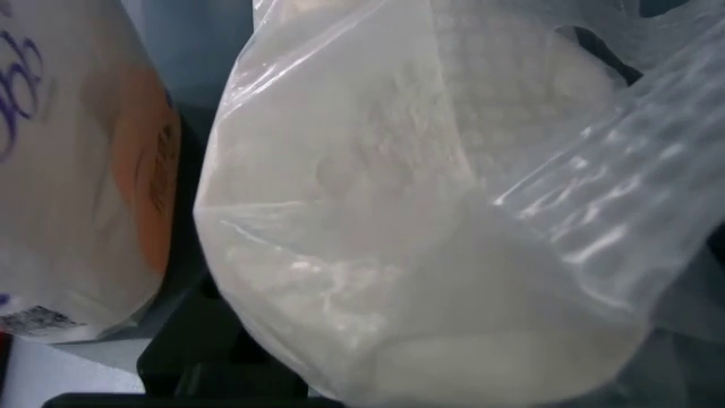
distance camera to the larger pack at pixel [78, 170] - 148 mm
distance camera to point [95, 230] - 161 mm
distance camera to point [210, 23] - 295 mm
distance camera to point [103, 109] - 164 mm
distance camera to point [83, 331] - 182 mm
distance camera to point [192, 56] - 275 mm
